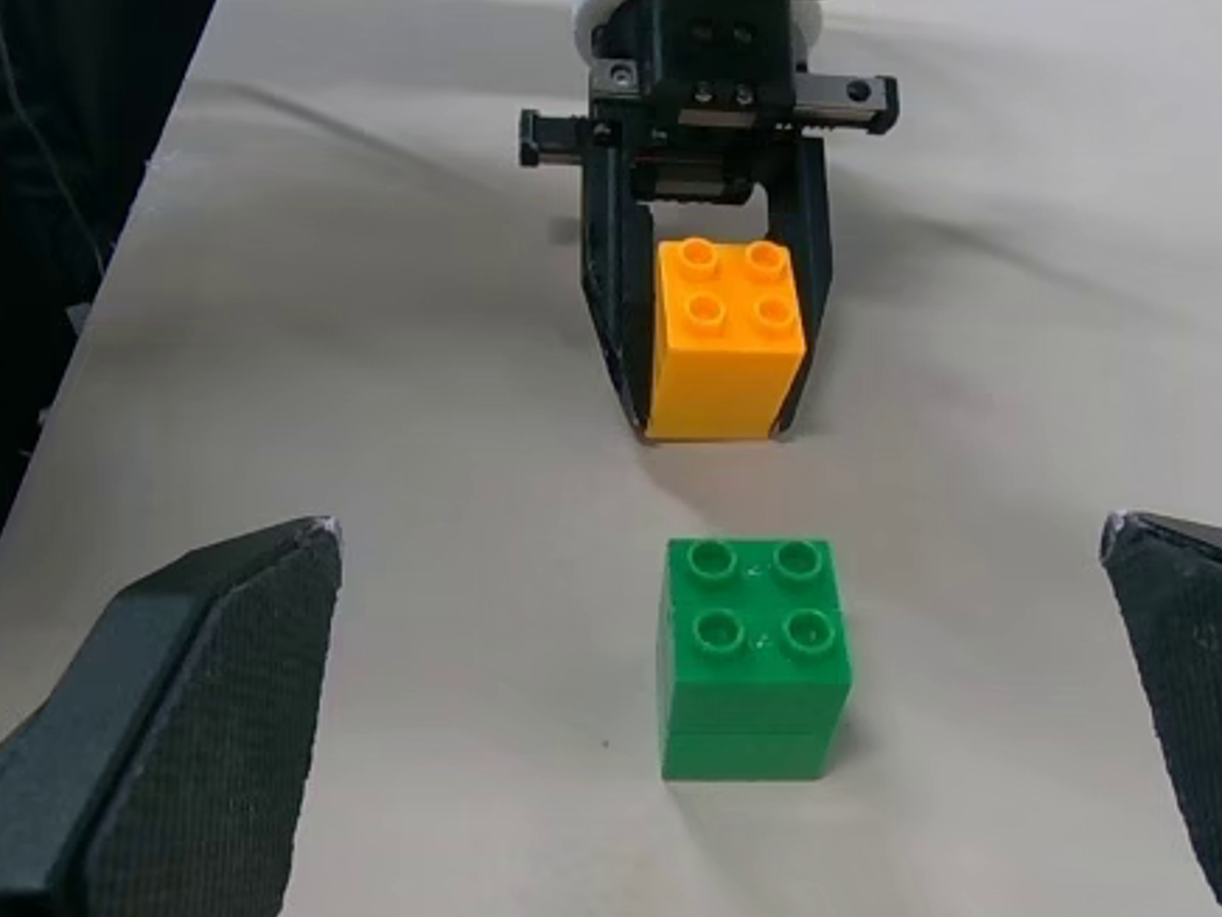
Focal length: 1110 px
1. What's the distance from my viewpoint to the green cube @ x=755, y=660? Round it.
The camera is 7 inches from the green cube @ x=755, y=660.
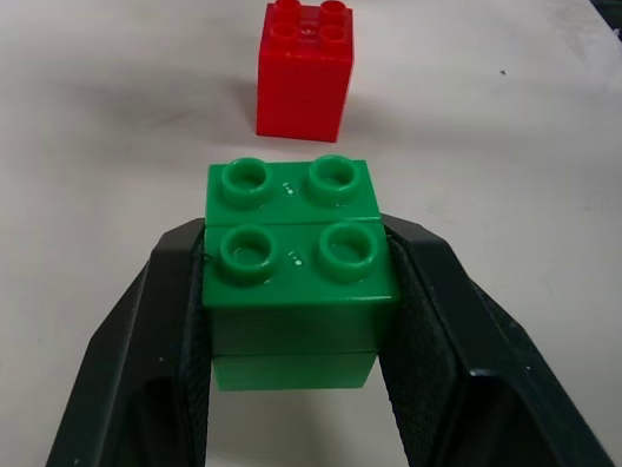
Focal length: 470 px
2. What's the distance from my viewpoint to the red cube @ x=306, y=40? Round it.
The camera is 6 inches from the red cube @ x=306, y=40.
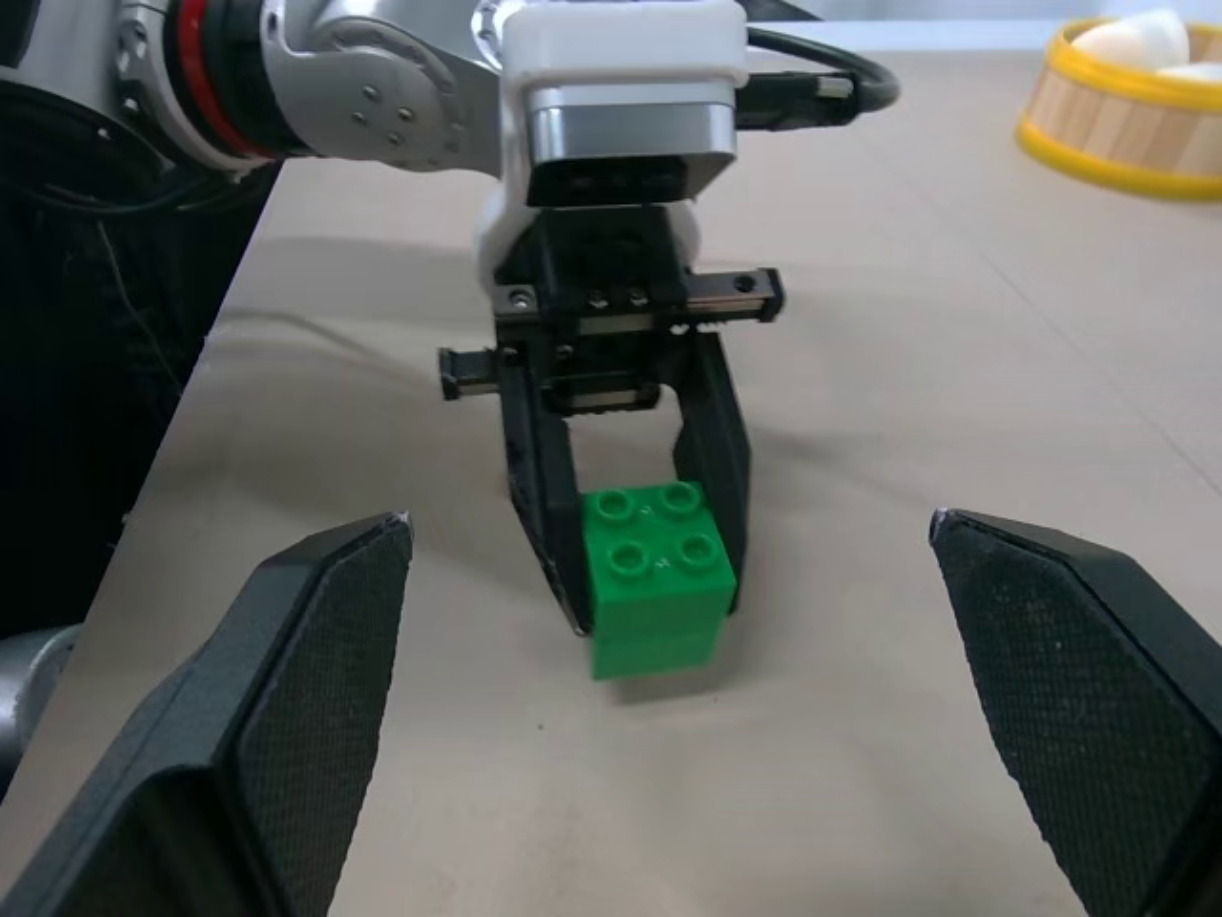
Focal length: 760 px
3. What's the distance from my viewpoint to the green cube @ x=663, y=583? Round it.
The camera is 7 inches from the green cube @ x=663, y=583.
